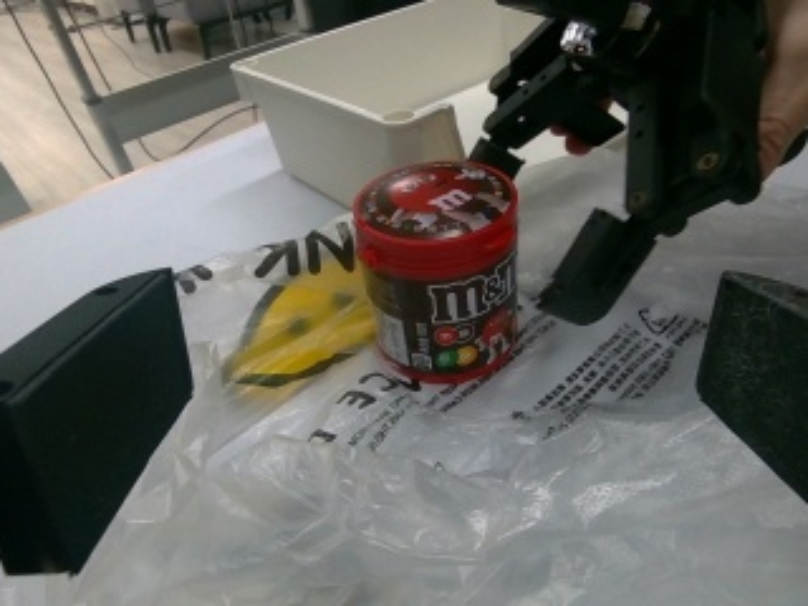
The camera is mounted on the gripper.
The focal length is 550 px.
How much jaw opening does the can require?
Somewhere near 0.058 metres.
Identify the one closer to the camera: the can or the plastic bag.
The plastic bag, it seems.
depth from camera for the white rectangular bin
It's 0.441 metres away.
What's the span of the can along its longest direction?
My estimate is 0.091 metres.
